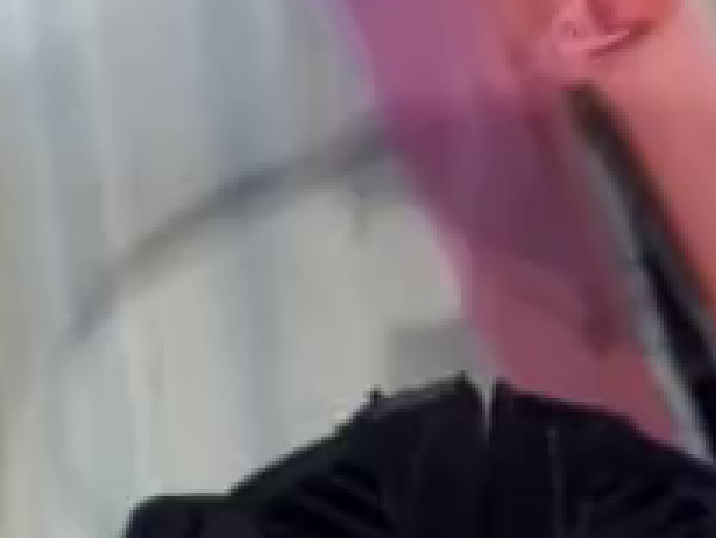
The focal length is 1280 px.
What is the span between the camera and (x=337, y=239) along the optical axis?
0.364 metres

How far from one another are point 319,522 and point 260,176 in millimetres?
205

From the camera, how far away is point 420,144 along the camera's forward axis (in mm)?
316

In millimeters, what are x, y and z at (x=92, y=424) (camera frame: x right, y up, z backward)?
(-77, -46, -383)

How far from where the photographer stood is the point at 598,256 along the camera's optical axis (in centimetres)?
26.6

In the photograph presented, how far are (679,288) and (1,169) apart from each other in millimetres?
203

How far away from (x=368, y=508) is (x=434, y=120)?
0.497 feet

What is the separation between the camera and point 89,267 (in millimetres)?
375

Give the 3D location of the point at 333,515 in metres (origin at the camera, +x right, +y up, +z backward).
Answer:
(-0.003, -0.033, -0.169)

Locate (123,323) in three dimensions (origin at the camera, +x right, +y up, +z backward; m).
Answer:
(-0.067, -0.016, -0.376)

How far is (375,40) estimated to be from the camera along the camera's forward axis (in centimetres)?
31.6

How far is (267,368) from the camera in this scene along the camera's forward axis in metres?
0.373

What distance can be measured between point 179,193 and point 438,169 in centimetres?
8.8

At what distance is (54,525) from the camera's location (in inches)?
15.35

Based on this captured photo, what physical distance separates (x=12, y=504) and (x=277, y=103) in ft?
0.477

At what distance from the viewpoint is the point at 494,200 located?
293 millimetres

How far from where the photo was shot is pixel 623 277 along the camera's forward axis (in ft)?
0.870
